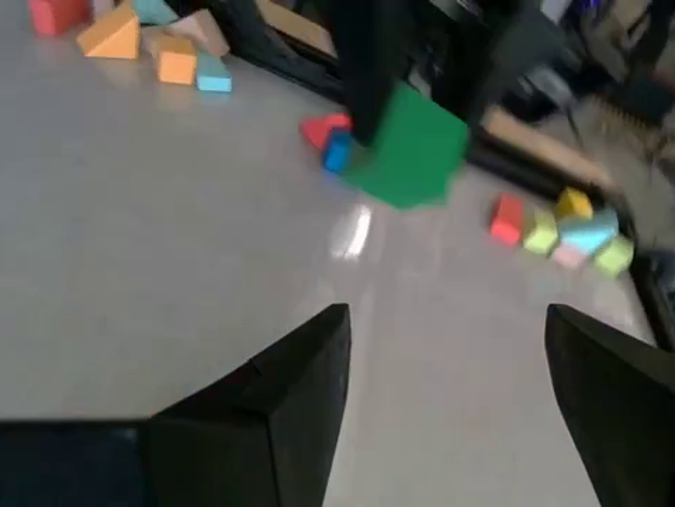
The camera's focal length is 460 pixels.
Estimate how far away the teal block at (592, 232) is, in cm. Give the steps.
Actual size ≈ 6.1 cm
Edges: (561, 241), (618, 226)
Size in the image = sqrt((618 - 561)^2 + (241 - 226)^2) = 59 px
Distance = focal length * actual size / size in the image = 460 * 6.1 / 59 = 47.6 cm
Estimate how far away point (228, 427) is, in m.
0.05
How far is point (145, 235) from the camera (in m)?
0.31
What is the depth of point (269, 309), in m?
0.31
